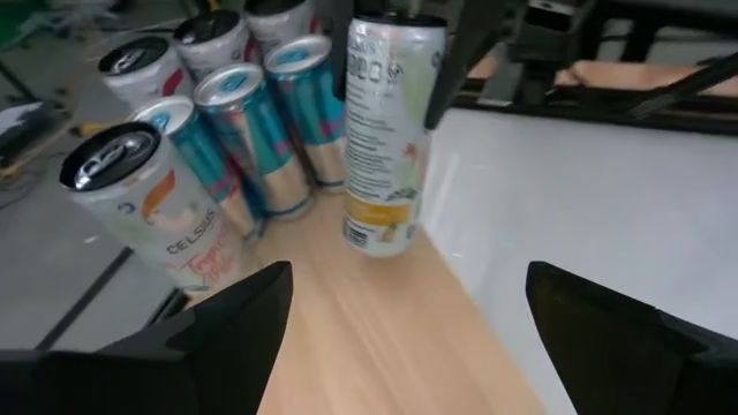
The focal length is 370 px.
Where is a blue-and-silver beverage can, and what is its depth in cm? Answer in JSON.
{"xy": [295, 63], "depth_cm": 27.4}
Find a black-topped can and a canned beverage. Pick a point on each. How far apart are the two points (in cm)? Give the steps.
Black-topped can: at (127, 176), depth ≈ 18.7 cm
Canned beverage: at (396, 42), depth ≈ 18.8 cm
Difference in the image plane ≈ 15.2 cm
Depth difference = 18.8 − 18.7 = 0.1 cm
Distance = √(difference in the image plane² + depth difference²) = √(15.2² + 0.1²) = 15.2 cm
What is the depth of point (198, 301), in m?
0.27
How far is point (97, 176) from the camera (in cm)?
19.1
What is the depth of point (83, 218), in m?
1.94
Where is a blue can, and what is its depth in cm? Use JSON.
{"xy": [167, 113], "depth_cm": 25.9}
